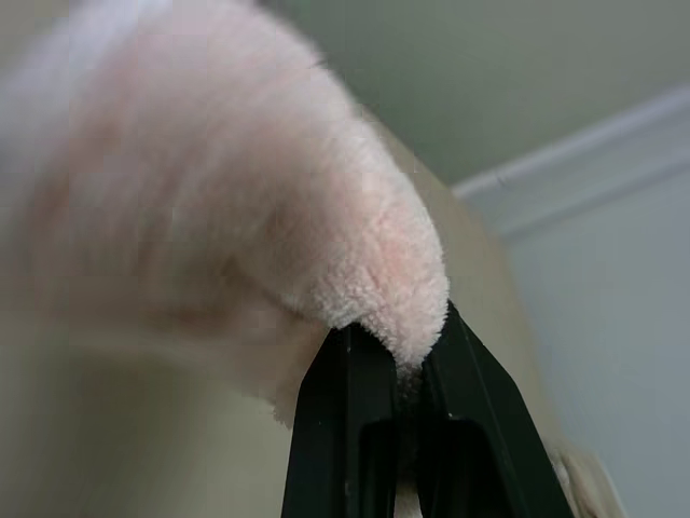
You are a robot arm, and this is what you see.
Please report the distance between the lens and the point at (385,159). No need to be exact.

71 millimetres

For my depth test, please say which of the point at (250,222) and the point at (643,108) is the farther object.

the point at (643,108)

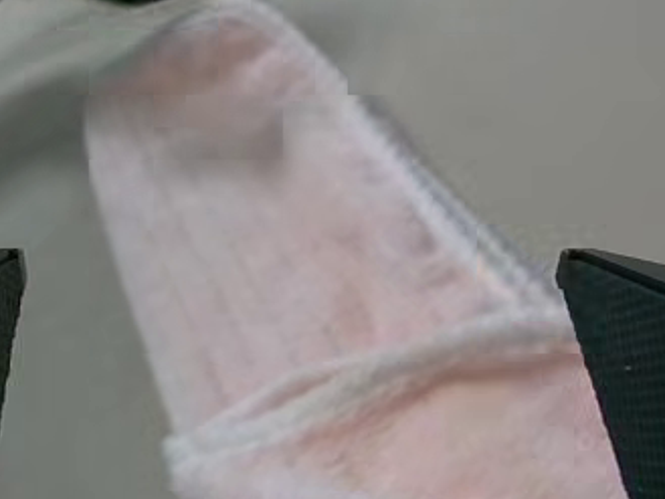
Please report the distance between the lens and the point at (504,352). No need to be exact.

230 millimetres

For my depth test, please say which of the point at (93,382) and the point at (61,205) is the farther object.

the point at (61,205)

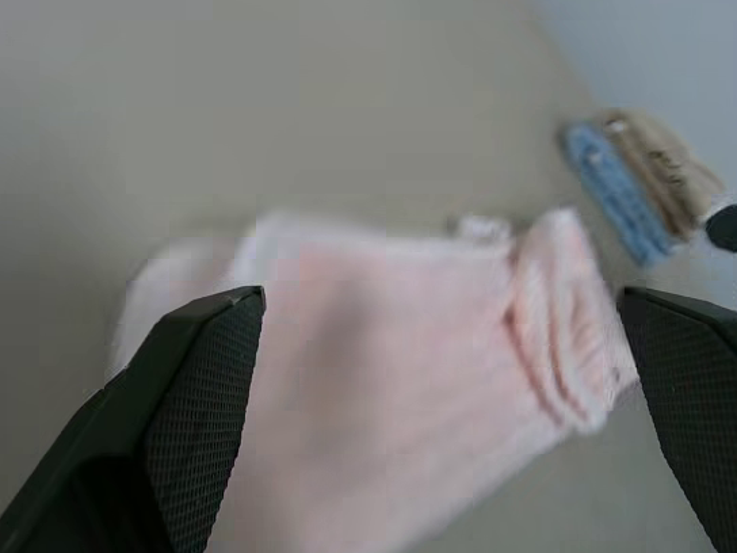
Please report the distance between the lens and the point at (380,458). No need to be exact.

191 millimetres

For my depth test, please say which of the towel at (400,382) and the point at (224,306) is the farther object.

the towel at (400,382)

